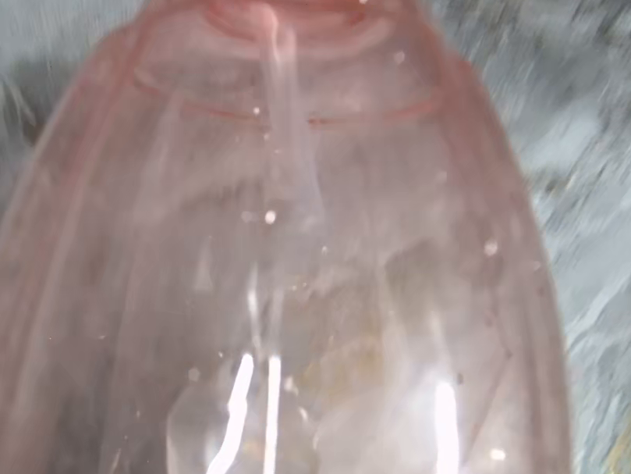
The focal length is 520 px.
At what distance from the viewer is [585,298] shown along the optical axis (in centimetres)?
21.4

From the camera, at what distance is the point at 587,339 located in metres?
0.21

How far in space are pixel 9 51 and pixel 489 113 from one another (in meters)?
0.19

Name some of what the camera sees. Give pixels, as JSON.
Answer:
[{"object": "thin pale tube", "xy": [286, 102]}]

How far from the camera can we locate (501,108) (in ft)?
0.75

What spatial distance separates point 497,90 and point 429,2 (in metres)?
0.04

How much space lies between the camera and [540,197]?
22.1cm

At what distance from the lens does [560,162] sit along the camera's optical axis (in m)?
0.23

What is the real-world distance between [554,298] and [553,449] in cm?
5.0

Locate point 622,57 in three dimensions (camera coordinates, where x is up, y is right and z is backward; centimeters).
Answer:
(6.7, 12.1, -24.4)

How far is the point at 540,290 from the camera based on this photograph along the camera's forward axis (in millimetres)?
209

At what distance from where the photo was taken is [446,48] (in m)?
0.23

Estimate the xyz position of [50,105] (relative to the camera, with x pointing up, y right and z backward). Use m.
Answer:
(0.048, -0.104, -0.193)

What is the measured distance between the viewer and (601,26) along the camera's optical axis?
246 mm
